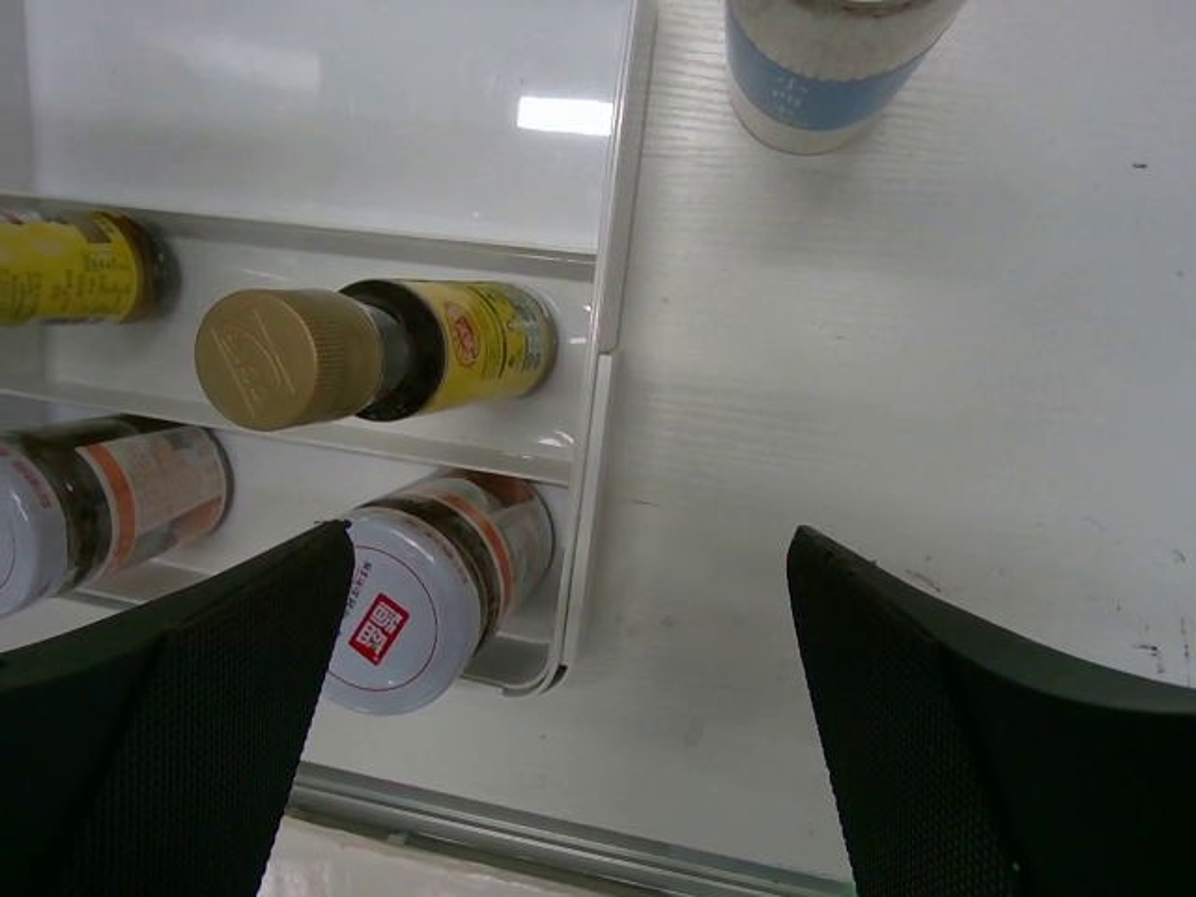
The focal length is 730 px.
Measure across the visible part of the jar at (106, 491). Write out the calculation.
Actual span ≈ 6.0 cm
Edges: (95, 419), (119, 568)
Span in pixels = √((119 − 95)² + (568 − 419)²) = 151 px
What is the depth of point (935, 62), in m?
0.249
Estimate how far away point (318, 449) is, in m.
0.314
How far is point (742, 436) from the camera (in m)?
0.286
